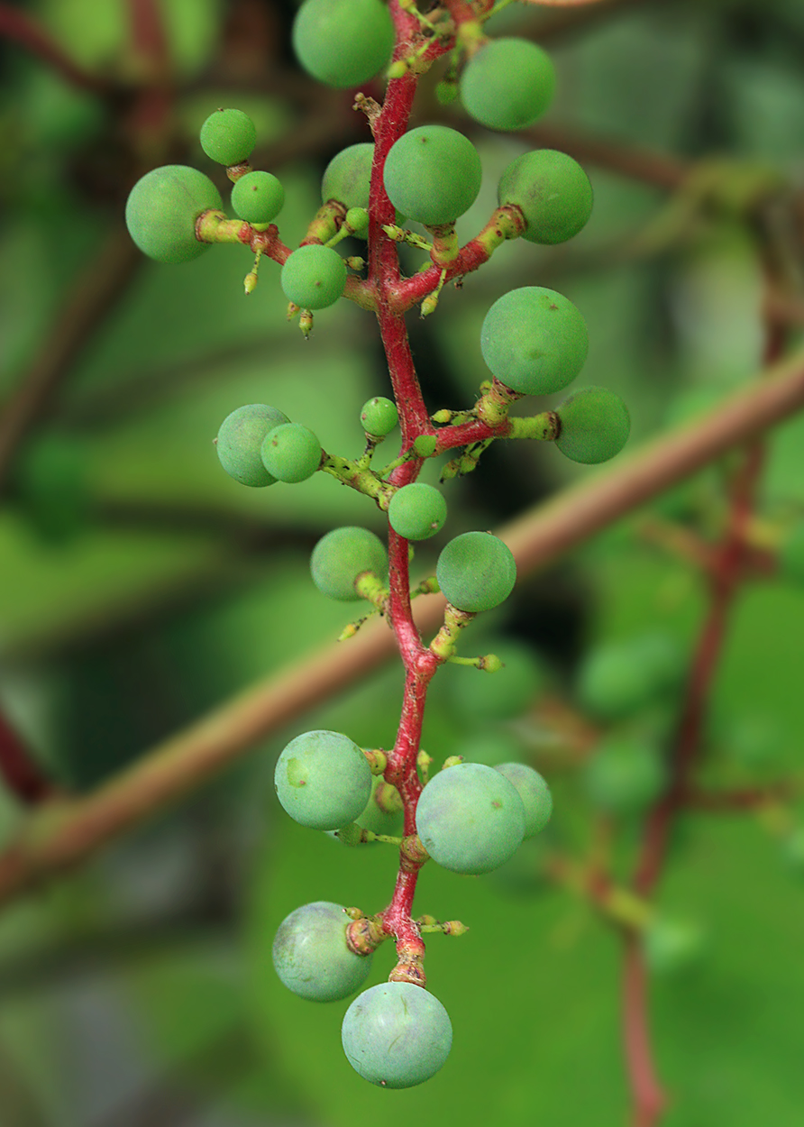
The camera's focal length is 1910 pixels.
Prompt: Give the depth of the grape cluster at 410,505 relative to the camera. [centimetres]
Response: 16.2 cm, roughly.

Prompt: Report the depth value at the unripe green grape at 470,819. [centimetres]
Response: 15.9 cm, roughly.

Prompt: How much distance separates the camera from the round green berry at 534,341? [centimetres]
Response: That's 16.2 cm.

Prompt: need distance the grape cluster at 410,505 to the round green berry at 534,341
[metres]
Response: 0.017 m or so.

